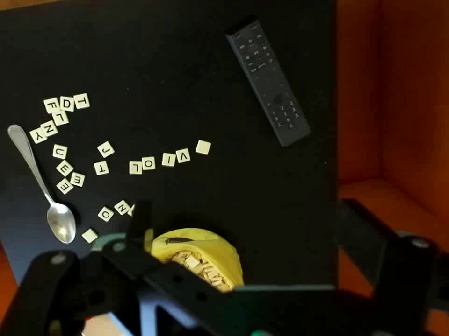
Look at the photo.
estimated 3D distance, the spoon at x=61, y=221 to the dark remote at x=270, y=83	37 centimeters.
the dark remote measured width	5 centimeters.
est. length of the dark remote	17 centimeters.
